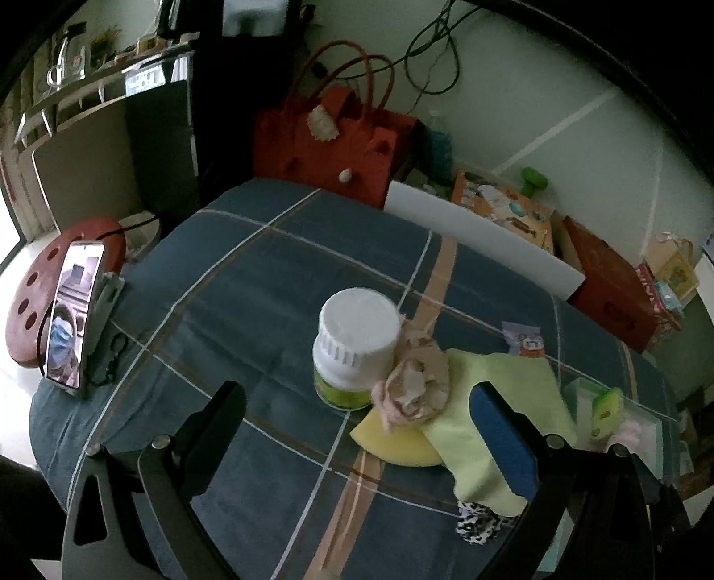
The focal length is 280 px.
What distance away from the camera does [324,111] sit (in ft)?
1.25

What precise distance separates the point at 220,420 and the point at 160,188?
2.234ft

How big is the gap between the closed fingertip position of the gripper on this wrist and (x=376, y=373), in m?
0.04

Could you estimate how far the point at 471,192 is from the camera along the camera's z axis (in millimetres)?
477

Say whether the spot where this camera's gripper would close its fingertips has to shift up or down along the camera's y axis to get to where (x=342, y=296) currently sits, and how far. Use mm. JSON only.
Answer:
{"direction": "up", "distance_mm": 42}

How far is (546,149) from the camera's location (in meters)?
0.47

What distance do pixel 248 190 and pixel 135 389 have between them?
0.35m

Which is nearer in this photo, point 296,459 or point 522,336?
point 296,459

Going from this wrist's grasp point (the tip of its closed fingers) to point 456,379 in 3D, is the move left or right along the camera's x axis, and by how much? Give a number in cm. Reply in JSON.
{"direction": "right", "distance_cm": 7.7}

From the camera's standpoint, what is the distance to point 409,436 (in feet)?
0.60

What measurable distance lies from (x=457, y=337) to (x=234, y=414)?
250mm

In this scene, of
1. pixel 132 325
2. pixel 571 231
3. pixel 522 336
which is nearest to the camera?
pixel 132 325

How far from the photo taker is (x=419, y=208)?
0.43 m

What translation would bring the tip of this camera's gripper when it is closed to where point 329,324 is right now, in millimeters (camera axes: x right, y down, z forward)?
(-15, -25, 27)

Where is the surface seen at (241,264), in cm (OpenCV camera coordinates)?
(-12.9, -4.8, 29.0)

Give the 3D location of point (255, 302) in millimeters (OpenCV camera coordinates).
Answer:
(-102, -5, 266)

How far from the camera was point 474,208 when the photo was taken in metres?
0.46

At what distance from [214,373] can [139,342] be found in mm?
91

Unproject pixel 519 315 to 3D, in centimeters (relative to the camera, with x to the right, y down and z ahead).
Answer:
(22.3, 1.1, 32.7)

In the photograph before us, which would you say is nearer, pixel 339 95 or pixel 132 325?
pixel 132 325

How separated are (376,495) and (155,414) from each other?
19.7cm

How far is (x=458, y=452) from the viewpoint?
0.511 ft

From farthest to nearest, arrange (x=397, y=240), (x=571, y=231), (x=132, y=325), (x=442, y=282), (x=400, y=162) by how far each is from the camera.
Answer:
(x=571, y=231), (x=400, y=162), (x=397, y=240), (x=442, y=282), (x=132, y=325)

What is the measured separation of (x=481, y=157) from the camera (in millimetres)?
569

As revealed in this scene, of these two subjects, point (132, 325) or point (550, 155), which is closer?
point (132, 325)

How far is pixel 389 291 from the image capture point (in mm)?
308

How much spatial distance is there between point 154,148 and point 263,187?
13.62 inches
